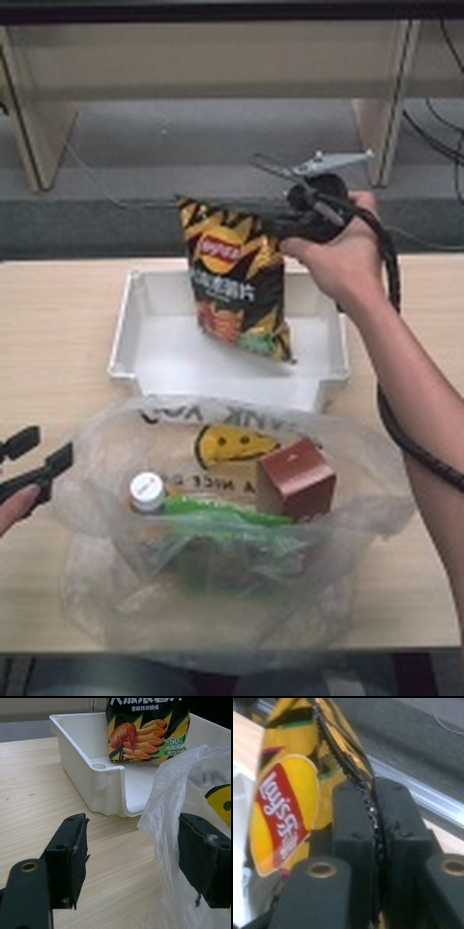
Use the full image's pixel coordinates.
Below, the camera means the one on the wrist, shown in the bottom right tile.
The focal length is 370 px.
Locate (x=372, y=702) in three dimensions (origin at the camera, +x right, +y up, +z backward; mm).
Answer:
(106, 497, -1631)

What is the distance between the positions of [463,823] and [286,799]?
103.1 centimetres

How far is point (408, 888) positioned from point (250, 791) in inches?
9.70

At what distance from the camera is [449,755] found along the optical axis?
4.675 feet

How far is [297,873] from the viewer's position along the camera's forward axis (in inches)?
2.75

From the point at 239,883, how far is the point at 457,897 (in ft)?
0.936

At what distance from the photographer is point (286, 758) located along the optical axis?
0.143m

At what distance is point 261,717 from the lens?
149.8 centimetres

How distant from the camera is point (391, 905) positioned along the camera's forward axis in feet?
0.272

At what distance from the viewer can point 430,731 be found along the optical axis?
1.515 meters

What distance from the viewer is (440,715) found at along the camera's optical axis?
1.580m

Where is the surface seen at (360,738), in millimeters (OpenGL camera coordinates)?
(47, 302, -1473)

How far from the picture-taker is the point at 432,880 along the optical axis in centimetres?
6.9

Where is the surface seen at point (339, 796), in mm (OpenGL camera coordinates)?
(-2, 5, -99)

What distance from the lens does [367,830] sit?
8.2cm

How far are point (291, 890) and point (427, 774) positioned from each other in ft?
4.395

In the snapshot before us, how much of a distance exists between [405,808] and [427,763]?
4.415 ft

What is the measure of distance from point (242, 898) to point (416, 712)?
1.429m
